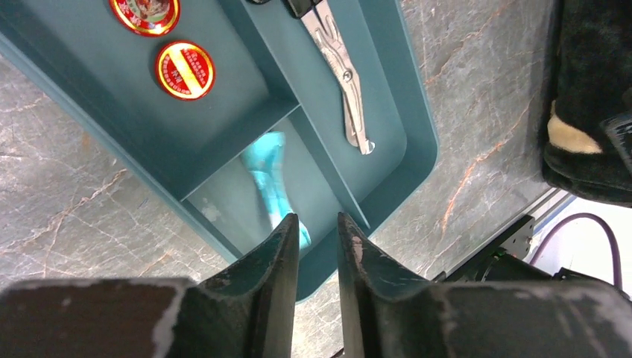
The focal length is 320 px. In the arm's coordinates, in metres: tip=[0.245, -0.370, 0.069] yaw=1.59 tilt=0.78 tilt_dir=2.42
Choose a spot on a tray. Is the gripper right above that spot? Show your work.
Tray: pixel (178, 141)
Going straight down, the gripper lands at: (271, 189)
Error right in the picture ≈ -0.044 m
Error up in the picture ≈ 0.033 m
Picture right, in the arm's axes = (cos(yaw), sin(yaw)) = (cos(1.59), sin(1.59)) = (-0.019, 1.000)
Picture up, in the arm's axes = (-sin(yaw), cos(yaw)) = (-1.000, -0.019)
Move = error right × picture right + error up × picture up = -0.044 × (-0.019, 1.000) + 0.033 × (-1.000, -0.019) = (-0.032, -0.045) m
New position = tip + move = (0.245, -0.370) + (-0.032, -0.045) = (0.213, -0.415) m
Distance to move = √((-0.032)² + (-0.045)²) = 0.055 m
Lined up (within 0.02 m)? 0.055 ≥ 0.02, so no
